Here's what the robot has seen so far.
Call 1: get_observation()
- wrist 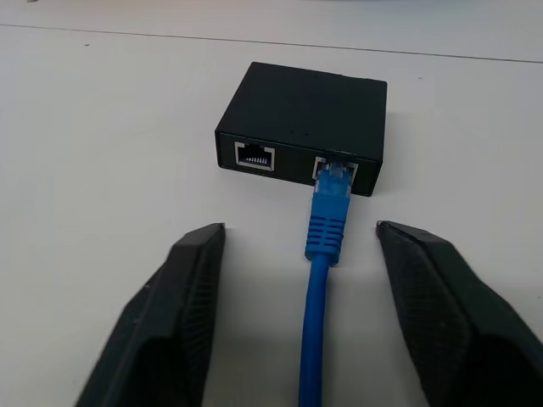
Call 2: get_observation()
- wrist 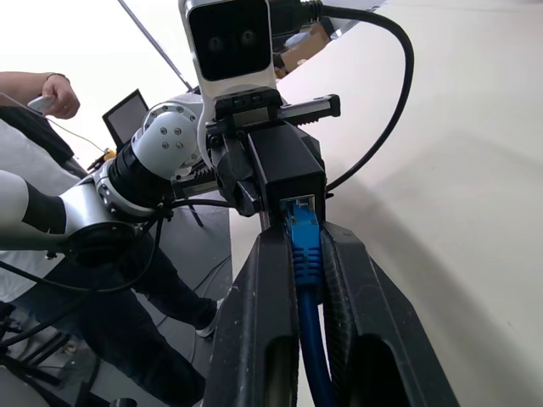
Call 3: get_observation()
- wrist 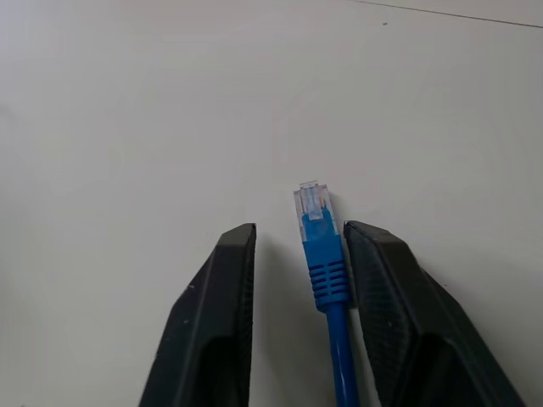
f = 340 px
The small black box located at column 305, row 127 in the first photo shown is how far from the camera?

approximately 4.6 in

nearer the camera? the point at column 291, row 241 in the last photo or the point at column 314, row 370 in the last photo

the point at column 314, row 370 in the last photo

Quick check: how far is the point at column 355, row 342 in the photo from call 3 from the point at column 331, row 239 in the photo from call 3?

approximately 1.1 in

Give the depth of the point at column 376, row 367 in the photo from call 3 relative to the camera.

approximately 2.8 in

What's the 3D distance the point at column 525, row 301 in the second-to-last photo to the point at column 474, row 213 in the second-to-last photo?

approximately 2.7 in

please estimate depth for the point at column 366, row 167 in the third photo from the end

approximately 4.3 in

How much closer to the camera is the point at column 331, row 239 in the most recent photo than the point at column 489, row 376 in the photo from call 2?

2.4 in

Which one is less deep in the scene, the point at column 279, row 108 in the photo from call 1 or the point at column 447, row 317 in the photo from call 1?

the point at column 447, row 317 in the photo from call 1

